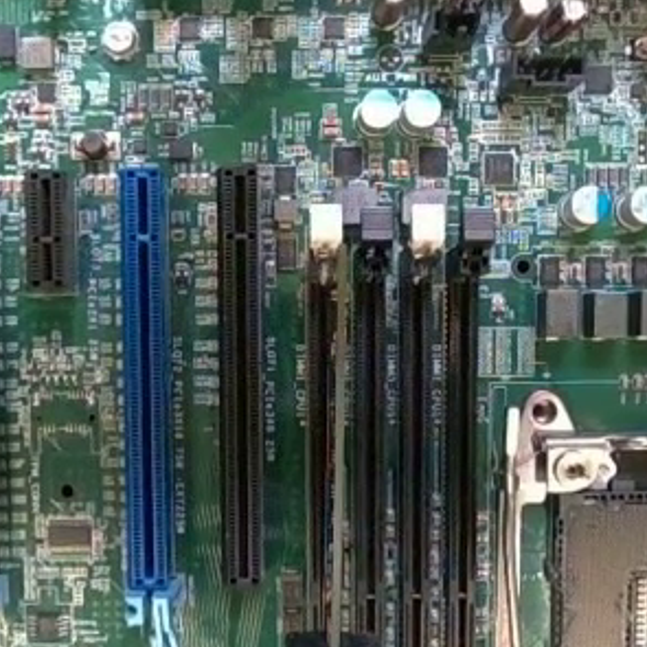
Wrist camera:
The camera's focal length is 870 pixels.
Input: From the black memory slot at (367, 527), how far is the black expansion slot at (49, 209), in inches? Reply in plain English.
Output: Estimated: 3.8 inches.
